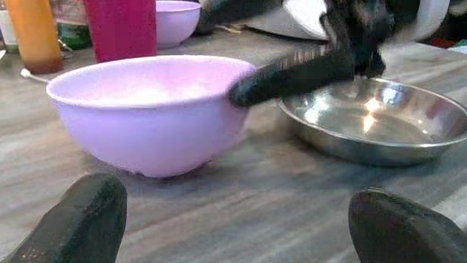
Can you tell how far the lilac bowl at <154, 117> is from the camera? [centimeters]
From the lens, the lilac bowl at <154, 117> is about 18.0 cm away.
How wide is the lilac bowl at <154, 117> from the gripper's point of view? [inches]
The lilac bowl at <154, 117> measures 4.4 in across.
